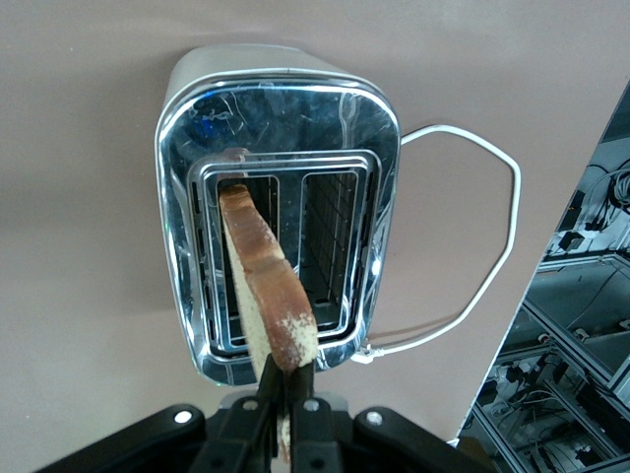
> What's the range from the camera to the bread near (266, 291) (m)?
0.148 m
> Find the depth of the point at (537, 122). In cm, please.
48.5 cm
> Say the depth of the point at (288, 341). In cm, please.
14.0 cm
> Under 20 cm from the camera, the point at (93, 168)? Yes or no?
no
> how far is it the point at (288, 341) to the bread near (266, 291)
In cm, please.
2.1 cm
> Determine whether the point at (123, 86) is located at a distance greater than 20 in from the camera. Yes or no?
no
